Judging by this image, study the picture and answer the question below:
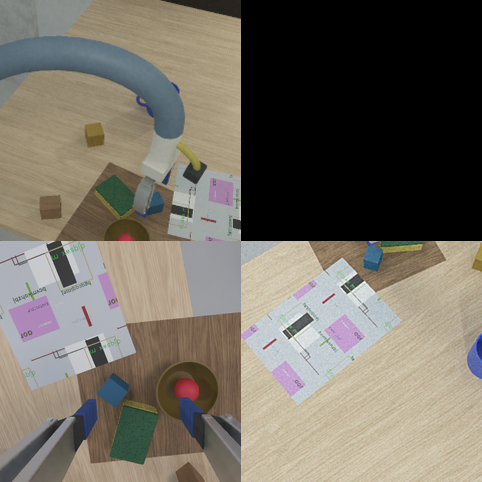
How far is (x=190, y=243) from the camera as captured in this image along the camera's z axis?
3.269 feet

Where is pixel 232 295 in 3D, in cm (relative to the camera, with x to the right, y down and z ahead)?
(97.5, -58.0, 99.6)

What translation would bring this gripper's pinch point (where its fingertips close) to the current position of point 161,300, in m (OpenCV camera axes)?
(0.054, -0.158, 0.083)

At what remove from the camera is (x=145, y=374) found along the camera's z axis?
0.236 metres

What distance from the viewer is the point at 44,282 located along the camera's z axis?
0.782 ft

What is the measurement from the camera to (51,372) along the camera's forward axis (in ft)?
0.840

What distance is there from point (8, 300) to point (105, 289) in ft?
0.559

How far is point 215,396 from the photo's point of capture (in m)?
0.192

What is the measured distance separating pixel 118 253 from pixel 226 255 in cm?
137.2

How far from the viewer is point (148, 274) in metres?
0.216

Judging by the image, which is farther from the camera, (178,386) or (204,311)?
(204,311)

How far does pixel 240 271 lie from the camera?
0.968 metres

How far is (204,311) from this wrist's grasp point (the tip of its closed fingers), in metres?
1.260

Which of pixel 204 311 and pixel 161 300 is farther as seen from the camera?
pixel 204 311

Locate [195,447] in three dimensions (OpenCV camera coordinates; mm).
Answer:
(153, 174, 240)

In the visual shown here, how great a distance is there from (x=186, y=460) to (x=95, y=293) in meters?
0.367

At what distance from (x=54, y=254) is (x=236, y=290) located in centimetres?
141.9

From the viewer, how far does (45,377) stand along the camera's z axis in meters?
0.258

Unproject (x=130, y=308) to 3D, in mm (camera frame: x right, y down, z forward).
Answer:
(19, -95, 226)

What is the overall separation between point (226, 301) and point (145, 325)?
1.267 metres

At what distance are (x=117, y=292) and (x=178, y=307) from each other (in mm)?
112

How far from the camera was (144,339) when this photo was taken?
22.9 cm
